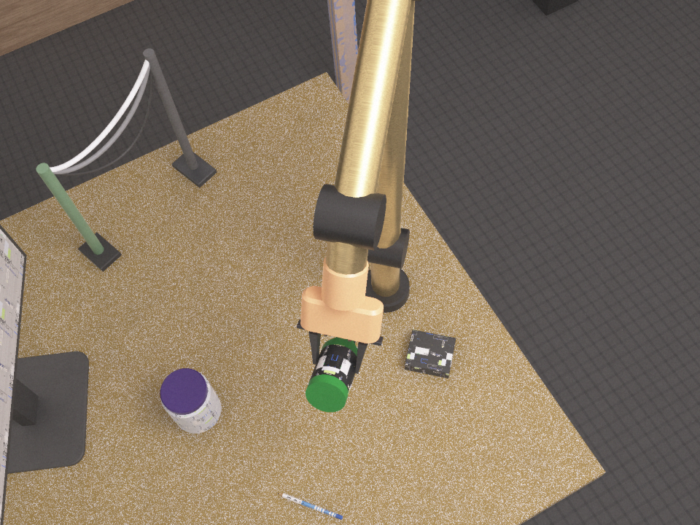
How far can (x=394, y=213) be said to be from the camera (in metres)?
1.317

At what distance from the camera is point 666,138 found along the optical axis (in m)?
2.768

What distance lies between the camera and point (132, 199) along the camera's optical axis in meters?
1.720

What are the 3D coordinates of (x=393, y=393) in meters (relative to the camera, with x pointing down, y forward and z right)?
(0.240, 1.490, 0.080)

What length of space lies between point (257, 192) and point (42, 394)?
0.582 m

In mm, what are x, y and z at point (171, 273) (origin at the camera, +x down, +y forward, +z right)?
(23, 1632, -358)

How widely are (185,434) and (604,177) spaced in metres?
1.787

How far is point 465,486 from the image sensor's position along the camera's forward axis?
1405 millimetres

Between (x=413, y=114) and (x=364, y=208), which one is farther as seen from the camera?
(x=413, y=114)

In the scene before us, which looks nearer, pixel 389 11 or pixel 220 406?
pixel 389 11

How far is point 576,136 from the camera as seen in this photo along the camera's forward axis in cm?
279.1

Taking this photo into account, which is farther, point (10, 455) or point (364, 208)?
point (10, 455)

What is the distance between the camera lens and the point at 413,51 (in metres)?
3.009

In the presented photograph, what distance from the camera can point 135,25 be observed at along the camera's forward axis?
3.147 m

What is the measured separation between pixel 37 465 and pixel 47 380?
0.523 ft

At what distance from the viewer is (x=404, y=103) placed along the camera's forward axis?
114.3 cm

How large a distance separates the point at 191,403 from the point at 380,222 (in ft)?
1.856

